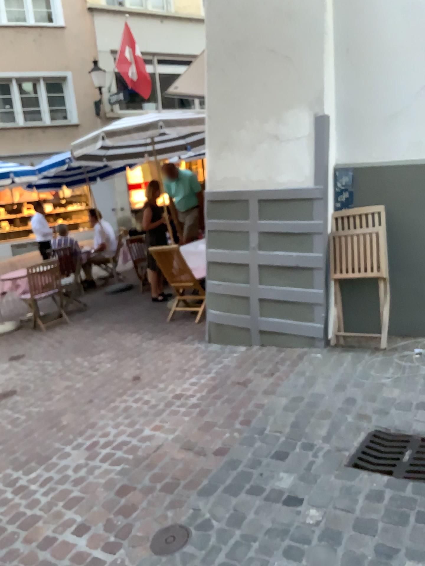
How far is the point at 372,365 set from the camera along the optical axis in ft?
10.8

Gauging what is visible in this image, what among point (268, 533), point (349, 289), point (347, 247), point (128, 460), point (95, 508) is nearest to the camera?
point (268, 533)

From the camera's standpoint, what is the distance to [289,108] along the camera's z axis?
3.60 metres

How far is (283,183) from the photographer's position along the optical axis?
374cm

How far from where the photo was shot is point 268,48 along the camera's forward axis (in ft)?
11.9

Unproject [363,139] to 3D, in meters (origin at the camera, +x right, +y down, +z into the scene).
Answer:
(1.11, -1.01, 3.50)

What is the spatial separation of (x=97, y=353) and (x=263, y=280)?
190 cm

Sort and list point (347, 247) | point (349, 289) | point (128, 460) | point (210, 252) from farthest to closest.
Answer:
point (210, 252)
point (349, 289)
point (347, 247)
point (128, 460)

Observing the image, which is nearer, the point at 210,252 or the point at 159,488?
the point at 159,488

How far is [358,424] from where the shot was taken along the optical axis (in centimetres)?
260

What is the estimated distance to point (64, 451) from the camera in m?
2.98

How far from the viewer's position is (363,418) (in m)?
2.65

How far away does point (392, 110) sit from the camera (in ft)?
11.0

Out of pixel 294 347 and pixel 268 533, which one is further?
pixel 294 347

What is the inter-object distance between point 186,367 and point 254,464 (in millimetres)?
1601

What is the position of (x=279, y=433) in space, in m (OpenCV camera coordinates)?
(0.37, 0.87, 2.65)

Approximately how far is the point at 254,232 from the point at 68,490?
2.34 metres

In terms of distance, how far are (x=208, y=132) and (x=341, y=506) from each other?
10.0 feet

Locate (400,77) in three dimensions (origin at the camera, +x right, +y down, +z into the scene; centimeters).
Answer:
(129, -137, 327)

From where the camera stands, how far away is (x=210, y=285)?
4.30 m

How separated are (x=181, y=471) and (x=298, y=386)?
3.38 feet

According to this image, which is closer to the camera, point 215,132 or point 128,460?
point 128,460

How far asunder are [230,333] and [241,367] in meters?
0.67
